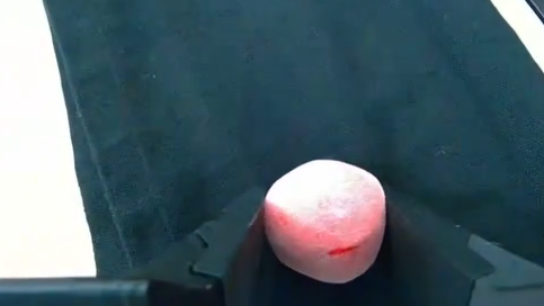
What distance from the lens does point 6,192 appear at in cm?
11.6

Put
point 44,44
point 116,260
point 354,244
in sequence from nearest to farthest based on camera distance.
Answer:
point 354,244 → point 116,260 → point 44,44

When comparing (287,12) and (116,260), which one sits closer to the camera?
(116,260)

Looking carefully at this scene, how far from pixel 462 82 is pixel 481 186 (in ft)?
0.12

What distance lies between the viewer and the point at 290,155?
120 millimetres

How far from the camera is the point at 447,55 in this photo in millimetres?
124

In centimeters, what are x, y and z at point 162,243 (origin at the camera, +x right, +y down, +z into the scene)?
(-3.2, 2.7, 11.1)

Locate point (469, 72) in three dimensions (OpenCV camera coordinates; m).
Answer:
(0.068, -0.028, 0.121)

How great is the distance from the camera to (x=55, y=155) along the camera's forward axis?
0.395ft

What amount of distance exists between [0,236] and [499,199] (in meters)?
0.15

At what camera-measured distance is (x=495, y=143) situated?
113mm

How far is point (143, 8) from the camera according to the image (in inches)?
5.25

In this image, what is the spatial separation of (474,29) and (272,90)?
0.08m

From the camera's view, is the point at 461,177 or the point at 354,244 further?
the point at 461,177

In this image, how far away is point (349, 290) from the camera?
10.7cm

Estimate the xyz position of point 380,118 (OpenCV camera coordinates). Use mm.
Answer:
(36, -11, 120)

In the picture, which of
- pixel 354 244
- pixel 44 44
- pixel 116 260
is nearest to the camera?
pixel 354 244

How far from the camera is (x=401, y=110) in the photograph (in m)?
0.12

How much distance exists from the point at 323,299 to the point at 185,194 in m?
0.05

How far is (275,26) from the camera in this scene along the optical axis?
131 mm

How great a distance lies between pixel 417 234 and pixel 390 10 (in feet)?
0.29

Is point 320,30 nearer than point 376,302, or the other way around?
point 376,302

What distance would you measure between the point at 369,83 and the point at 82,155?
3.82 inches
